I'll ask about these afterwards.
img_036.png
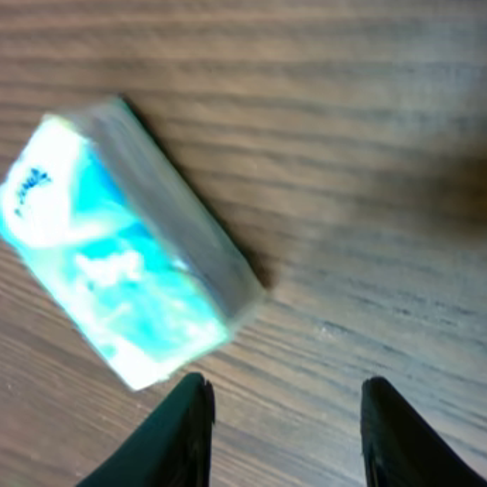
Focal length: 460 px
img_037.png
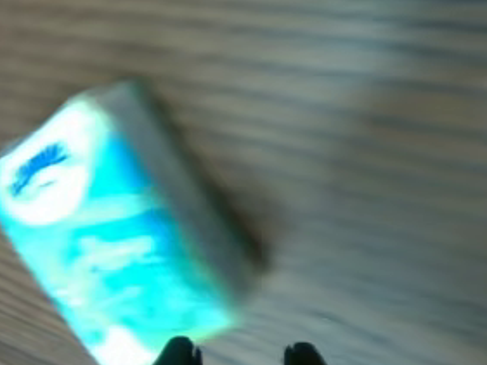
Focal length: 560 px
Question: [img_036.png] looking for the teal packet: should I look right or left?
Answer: left

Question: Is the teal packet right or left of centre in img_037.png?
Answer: left

